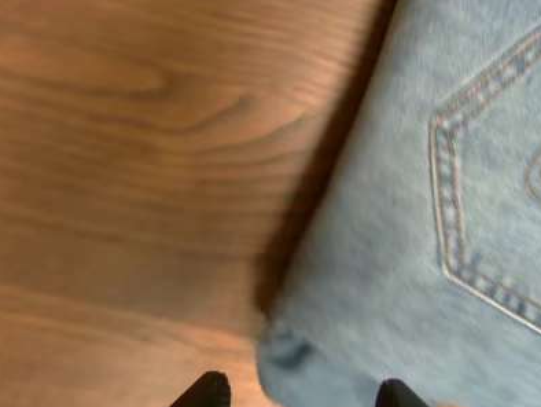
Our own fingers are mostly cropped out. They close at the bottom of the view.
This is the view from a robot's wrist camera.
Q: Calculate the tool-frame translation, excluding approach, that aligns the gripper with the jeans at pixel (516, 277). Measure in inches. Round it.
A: right: 4 inches and down: 2 inches
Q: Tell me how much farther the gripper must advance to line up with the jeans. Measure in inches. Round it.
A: roughly 5 inches
